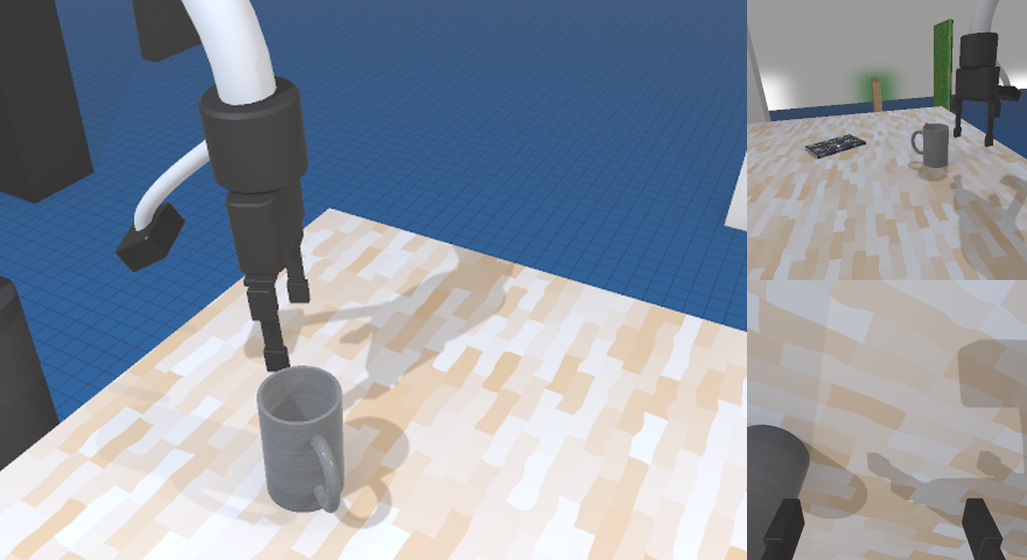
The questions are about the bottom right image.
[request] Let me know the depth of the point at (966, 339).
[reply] approx. 162 millimeters
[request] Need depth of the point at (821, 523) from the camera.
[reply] approx. 249 millimeters
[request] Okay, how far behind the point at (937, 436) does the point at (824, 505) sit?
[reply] approx. 35 millimeters
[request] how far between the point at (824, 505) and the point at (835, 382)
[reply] approx. 131 millimeters
